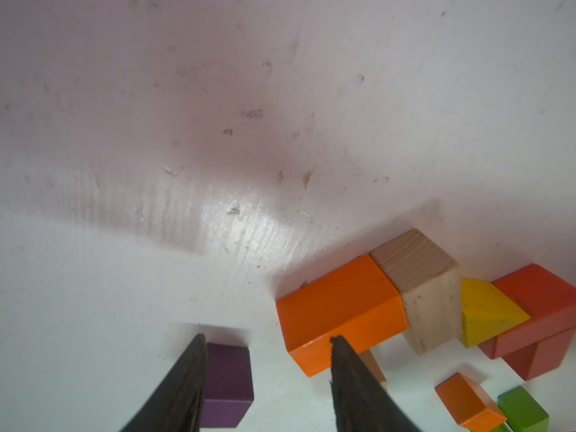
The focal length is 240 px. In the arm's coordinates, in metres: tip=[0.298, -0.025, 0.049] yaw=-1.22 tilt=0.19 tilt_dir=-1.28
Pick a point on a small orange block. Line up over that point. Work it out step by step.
Small orange block: pixel (350, 305)
Spot straight below the gripper: (252, 277)
Offset right in the image ≈ 0.045 m
Offset up in the image ≈ -0.004 m
Image right, in the arm's axes = (cos(yaw), sin(yaw)) = (cos(-1.22), sin(-1.22)) = (0.344, -0.939)
Image up, in the arm's axes = (-sin(yaw), cos(yaw)) = (0.939, 0.344)
Move = offset right × image right + offset up × image up = 0.045 × (0.344, -0.939) + (-0.004) × (0.939, 0.344) = (0.012, -0.044) m
Goal = tip + move = (0.298, -0.025) + (0.012, -0.044) = (0.310, -0.069) m
Distance to move = √(0.012² + (-0.044)²) = 0.046 m
Lined up before moving (within 0.02 m)? 0.046 ≥ 0.02, so no
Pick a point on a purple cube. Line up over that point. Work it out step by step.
Purple cube: pixel (228, 402)
Spot straight below the gripper: (252, 277)
Offset right in the image ≈ -0.019 m
Offset up in the image ≈ -0.054 m
Image right, in the arm's axes = (cos(yaw), sin(yaw)) = (cos(-1.22), sin(-1.22)) = (0.344, -0.939)
Image up, in the arm's axes = (-sin(yaw), cos(yaw)) = (0.939, 0.344)
Move = offset right × image right + offset up × image up = -0.019 × (0.344, -0.939) + (-0.054) × (0.939, 0.344) = (-0.057, -0.001) m
Goal = tip + move = (0.298, -0.025) + (-0.057, -0.001) = (0.241, -0.026) m
Distance to move = √((-0.057)² + (-0.001)²) = 0.057 m
Lined up before moving (within 0.02 m)? 0.057 ≥ 0.02, so no
